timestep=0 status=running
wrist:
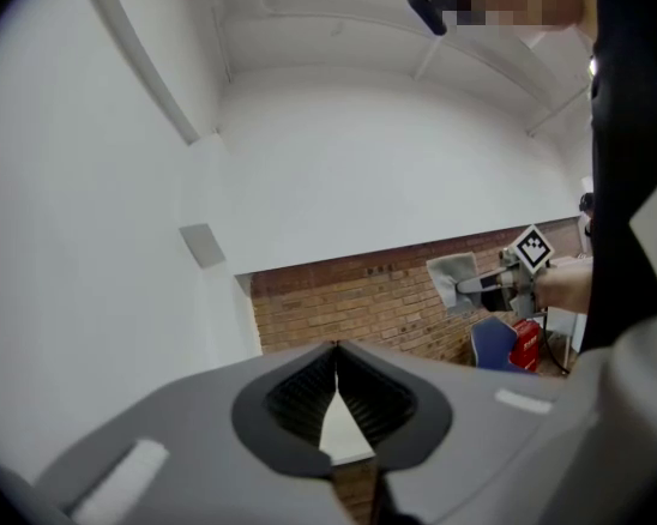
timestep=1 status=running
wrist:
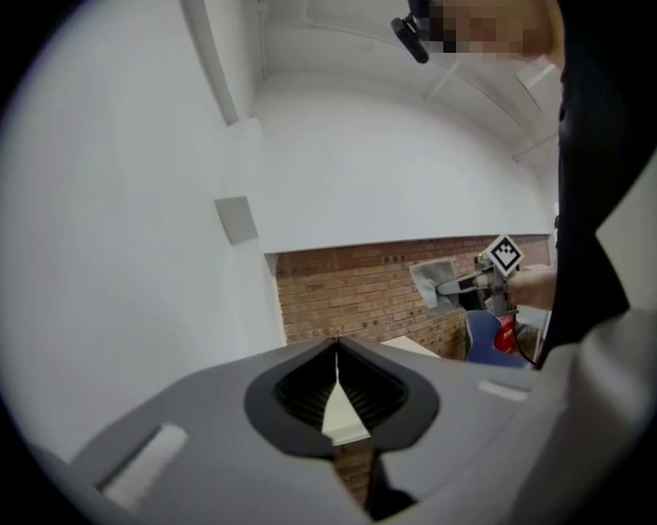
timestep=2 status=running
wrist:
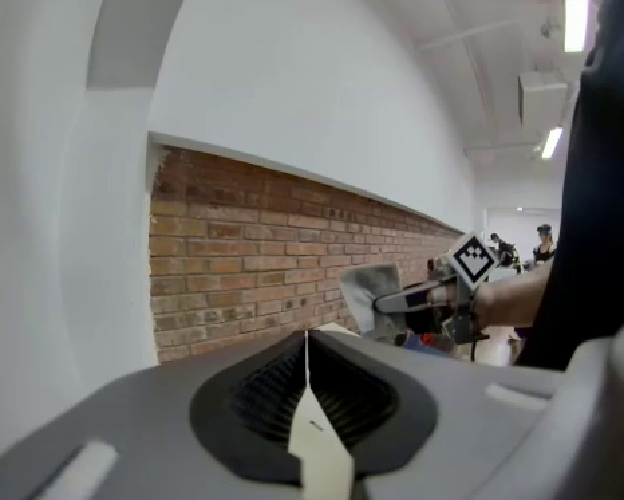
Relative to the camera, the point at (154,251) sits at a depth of 482 mm.
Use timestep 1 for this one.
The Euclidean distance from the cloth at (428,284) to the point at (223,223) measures 799 mm.
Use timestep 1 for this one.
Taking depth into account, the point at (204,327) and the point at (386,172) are 1230 mm apart.
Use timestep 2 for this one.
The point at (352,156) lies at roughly 775 mm from the camera.
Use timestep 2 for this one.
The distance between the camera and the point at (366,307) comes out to 279 mm.
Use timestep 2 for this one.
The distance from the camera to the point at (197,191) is 543 mm.
